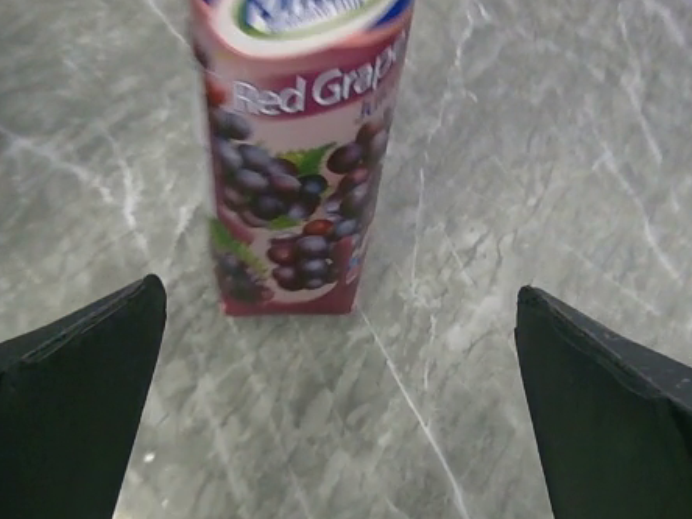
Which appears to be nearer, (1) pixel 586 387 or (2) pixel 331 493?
(1) pixel 586 387

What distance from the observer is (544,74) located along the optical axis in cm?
48.0

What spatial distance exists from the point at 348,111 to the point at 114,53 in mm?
285

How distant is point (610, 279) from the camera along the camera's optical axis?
0.412 metres

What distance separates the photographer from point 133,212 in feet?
1.228

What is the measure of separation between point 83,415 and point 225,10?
12.1cm

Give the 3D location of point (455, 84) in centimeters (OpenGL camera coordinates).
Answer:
(8.4, 13.4, -46.0)

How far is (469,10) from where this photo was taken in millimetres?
496

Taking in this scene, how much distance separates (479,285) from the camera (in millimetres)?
394

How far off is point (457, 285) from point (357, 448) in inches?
4.69

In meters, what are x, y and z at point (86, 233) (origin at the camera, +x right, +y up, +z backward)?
(-0.154, 0.016, -0.365)

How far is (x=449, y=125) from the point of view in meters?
0.443

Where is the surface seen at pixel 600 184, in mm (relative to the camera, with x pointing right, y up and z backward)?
(189, 56, -444)

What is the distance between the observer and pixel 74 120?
39.3 centimetres

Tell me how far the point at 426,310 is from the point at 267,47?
23.3 cm

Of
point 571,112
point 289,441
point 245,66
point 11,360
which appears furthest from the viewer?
point 571,112

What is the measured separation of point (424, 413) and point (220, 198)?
0.183 meters

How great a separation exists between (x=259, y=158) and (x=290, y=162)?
0.011m

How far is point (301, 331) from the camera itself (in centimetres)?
36.3

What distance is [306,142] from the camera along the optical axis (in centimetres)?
21.2

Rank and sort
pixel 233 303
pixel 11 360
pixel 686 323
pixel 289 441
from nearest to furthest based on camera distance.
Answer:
pixel 11 360 → pixel 233 303 → pixel 289 441 → pixel 686 323

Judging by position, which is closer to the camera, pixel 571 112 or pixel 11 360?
pixel 11 360

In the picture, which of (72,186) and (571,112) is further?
(571,112)
